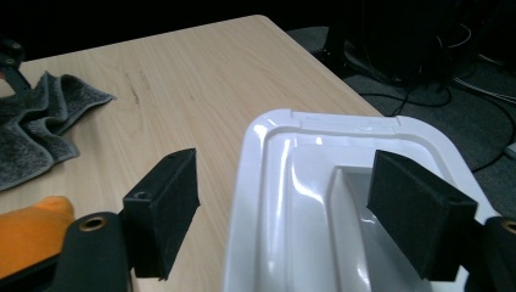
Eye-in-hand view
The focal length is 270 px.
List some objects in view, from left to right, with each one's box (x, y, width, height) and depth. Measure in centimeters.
- gray cloth: [0, 72, 113, 119]; 32.3 cm
- orange object: [0, 196, 75, 83]; 19.0 cm
- white plastic tray: [223, 109, 274, 183]; 16.8 cm

